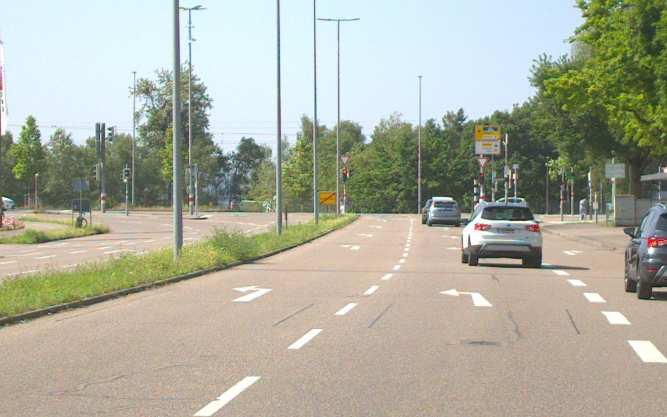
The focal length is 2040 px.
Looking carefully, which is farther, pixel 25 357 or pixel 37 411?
pixel 25 357

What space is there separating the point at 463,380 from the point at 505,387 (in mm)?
537

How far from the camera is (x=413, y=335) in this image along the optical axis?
72.0 feet

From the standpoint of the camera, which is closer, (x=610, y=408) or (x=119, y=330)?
(x=610, y=408)

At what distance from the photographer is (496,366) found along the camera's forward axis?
724 inches

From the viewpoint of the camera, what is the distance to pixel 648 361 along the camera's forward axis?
19.3 metres

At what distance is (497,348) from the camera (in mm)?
20430

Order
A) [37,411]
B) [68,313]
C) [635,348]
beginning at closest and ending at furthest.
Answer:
[37,411]
[635,348]
[68,313]

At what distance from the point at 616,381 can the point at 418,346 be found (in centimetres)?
371

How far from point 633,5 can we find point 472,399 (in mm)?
59982

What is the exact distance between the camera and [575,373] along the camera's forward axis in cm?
1829

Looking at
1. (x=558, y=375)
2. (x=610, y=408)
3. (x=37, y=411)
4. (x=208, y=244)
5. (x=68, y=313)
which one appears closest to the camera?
(x=37, y=411)

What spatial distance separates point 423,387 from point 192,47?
27070mm

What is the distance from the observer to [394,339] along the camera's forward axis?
70.1 ft

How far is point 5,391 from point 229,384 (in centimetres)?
187

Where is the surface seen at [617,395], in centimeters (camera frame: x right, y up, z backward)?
(224, -146, -1605)

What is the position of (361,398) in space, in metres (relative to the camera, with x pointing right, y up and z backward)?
(0.21, -1.42, -15.34)

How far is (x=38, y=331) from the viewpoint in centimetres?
2156

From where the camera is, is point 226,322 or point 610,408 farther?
point 226,322

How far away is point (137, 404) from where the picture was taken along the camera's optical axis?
14.7m

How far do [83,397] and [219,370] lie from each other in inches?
104

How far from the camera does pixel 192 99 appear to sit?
42.7m

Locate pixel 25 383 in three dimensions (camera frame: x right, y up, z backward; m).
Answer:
(-2.41, -1.36, -15.89)
